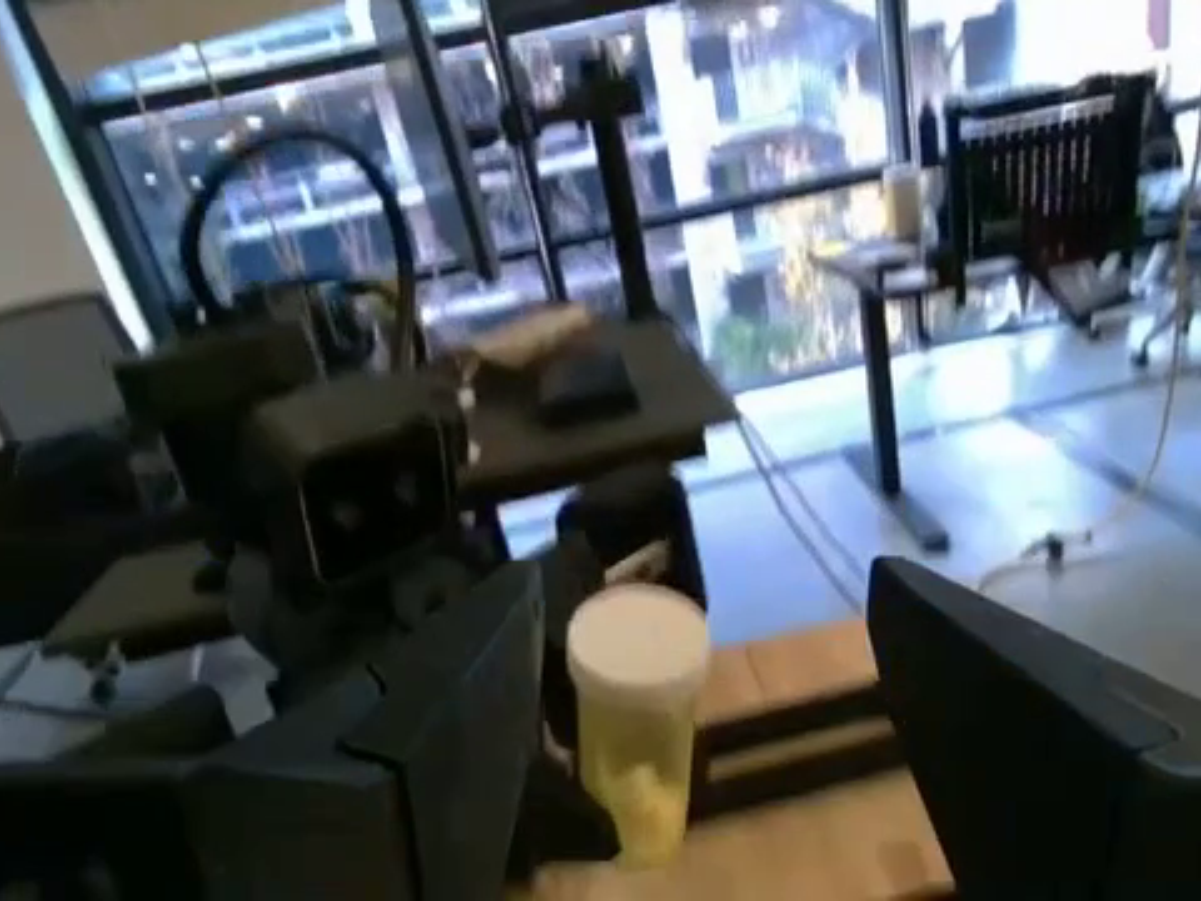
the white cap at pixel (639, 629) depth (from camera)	6in
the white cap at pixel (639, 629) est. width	1in
